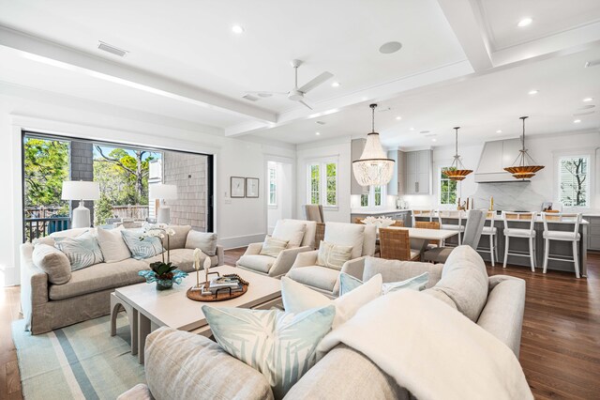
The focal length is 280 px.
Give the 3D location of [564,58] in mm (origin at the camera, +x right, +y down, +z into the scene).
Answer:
(3027, -1612, 3203)

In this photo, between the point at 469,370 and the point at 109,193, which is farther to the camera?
the point at 109,193

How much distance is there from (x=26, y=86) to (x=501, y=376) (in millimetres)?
5813

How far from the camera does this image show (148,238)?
363 centimetres

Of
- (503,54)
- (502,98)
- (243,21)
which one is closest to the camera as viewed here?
(243,21)

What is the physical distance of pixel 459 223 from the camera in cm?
532

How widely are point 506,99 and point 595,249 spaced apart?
4.53 meters

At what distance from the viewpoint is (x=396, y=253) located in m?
3.46

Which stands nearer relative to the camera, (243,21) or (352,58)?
(243,21)

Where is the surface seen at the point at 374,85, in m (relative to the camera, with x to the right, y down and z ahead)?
(1.07, -1.63, 4.02)

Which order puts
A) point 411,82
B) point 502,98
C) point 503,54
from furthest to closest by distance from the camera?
1. point 502,98
2. point 411,82
3. point 503,54

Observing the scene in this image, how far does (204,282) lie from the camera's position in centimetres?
264

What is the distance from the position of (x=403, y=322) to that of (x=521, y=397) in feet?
1.45

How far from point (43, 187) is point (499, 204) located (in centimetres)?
1045

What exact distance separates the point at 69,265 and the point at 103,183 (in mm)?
4165

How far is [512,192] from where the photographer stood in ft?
24.9

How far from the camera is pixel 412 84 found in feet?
12.1

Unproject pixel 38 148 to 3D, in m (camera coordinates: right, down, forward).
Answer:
(-4.61, -0.90, 4.95)

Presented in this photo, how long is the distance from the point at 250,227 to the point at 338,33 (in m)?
5.24

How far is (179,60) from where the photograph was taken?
330 cm

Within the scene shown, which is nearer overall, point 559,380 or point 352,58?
point 559,380

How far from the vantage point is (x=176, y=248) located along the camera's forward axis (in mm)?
4121

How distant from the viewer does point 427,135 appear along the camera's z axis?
7180 mm
